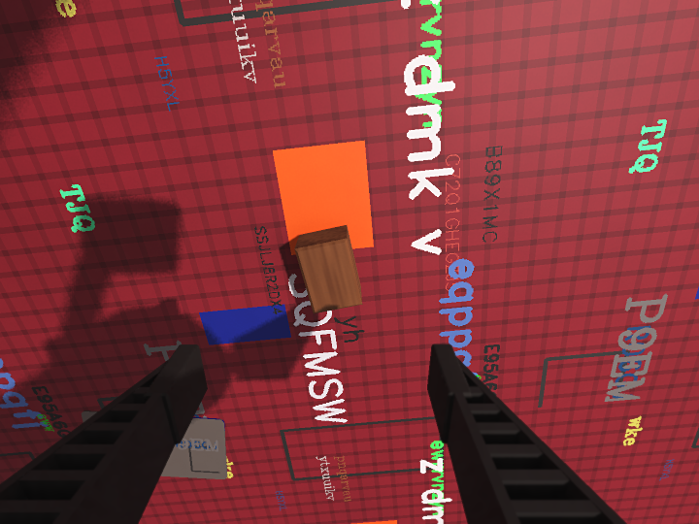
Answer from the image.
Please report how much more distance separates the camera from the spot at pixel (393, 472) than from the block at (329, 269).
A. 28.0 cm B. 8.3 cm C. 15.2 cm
B
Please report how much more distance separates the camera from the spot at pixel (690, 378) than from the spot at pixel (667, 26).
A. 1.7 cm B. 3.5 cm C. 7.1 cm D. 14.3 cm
C
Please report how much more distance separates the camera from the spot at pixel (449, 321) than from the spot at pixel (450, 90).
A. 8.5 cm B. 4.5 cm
B
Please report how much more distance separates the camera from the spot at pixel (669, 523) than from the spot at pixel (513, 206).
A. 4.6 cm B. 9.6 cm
B
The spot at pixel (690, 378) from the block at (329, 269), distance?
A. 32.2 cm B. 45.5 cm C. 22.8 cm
C
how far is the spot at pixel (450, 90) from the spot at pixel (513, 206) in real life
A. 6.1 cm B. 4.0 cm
A
